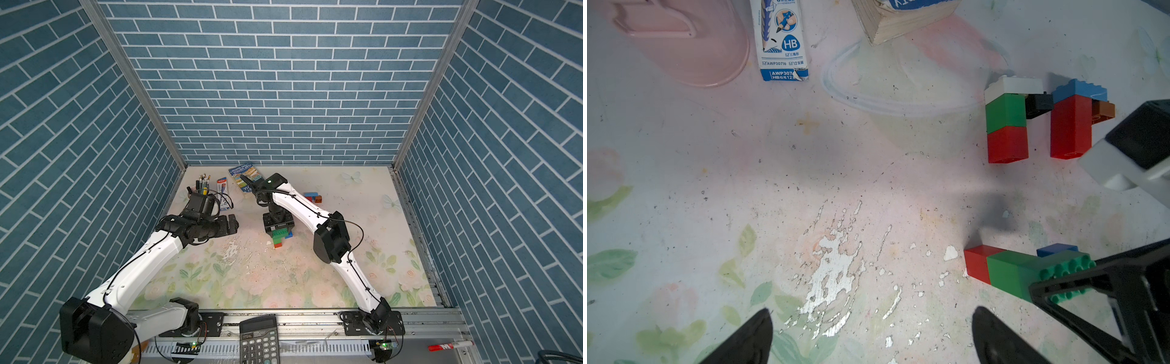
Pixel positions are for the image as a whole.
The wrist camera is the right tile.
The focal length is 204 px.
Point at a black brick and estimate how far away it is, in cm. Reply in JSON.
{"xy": [1038, 105], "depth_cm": 26.7}
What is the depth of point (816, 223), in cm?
22.8
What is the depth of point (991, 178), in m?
0.284
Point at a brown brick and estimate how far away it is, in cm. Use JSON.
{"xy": [1103, 109], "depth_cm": 29.3}
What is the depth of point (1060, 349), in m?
0.301
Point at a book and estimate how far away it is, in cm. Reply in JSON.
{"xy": [902, 19], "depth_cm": 22.9}
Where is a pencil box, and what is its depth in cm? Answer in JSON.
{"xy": [782, 40], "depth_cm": 21.4}
